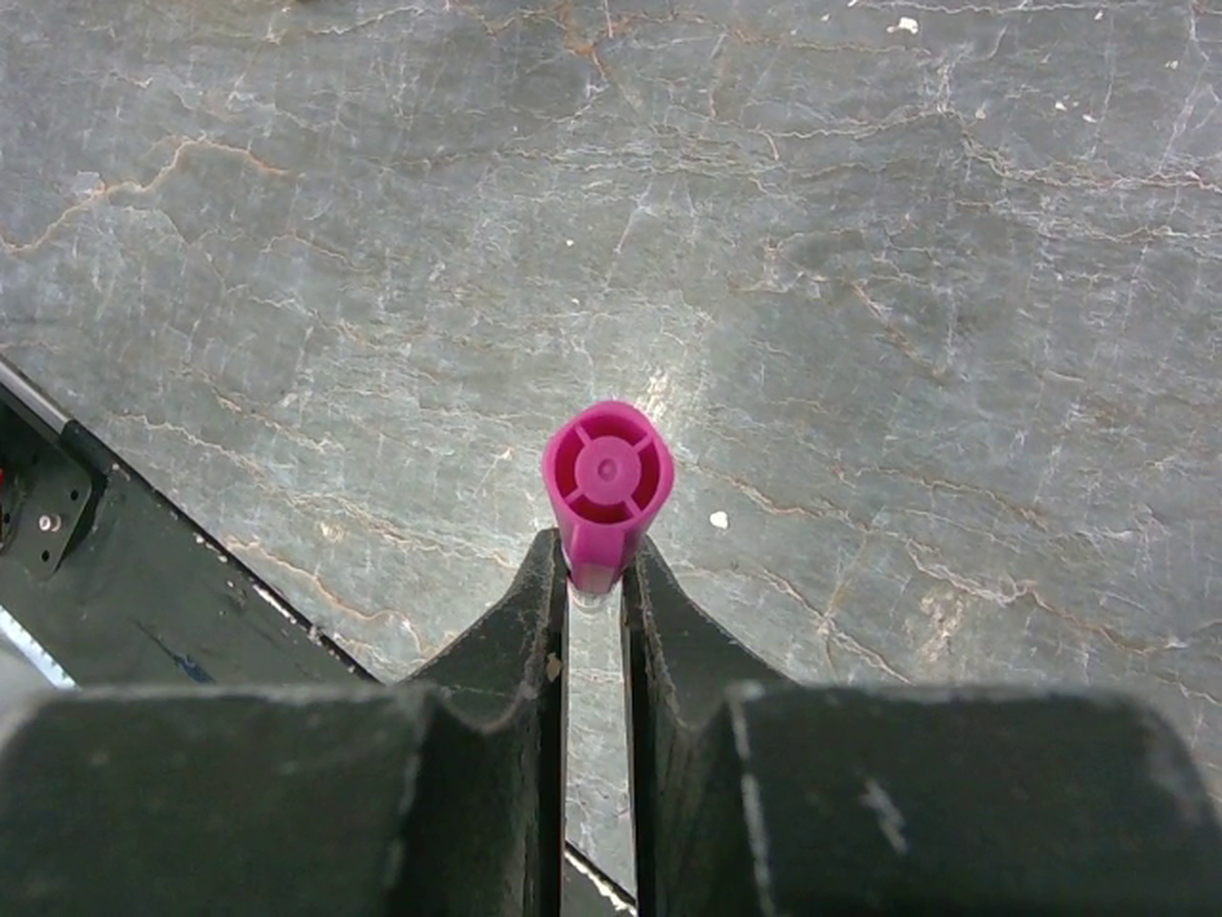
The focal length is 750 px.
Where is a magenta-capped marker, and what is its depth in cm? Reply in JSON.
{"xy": [608, 467], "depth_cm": 7.6}
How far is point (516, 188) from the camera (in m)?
0.34
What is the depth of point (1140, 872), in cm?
3.2
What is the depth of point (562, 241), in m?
0.33
